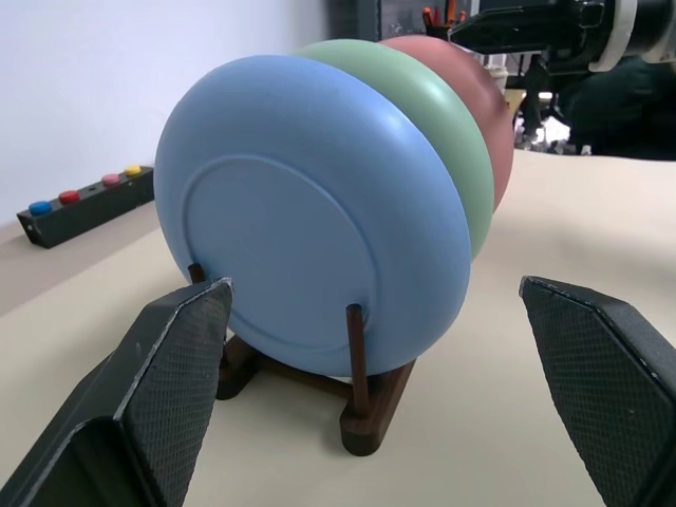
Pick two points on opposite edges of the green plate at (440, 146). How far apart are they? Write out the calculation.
Physical span ≈ 12.7 cm
Edges: (345, 39), (492, 205)
Span in the image = √((492 − 345)² + (205 − 39)²) = 222 px
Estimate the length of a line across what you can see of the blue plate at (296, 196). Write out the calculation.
Physical span ≈ 17.2 cm
Edges: (196, 83), (428, 346)
Span in the image = √((428 − 196)² + (346 − 83)²) = 351 px
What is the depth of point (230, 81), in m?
0.184
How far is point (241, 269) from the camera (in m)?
0.231
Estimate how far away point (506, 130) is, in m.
0.289
